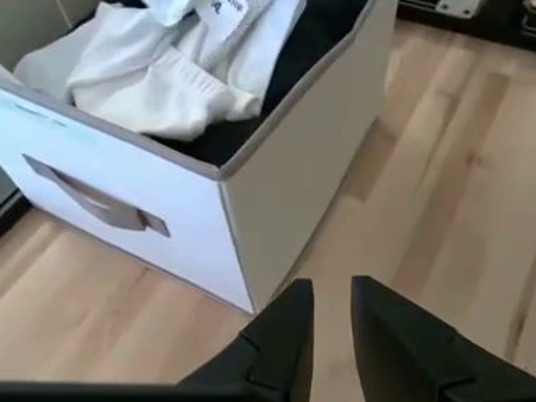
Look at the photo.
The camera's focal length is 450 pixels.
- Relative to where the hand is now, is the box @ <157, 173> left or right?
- left
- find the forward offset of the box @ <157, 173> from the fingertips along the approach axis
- 6.5 inches
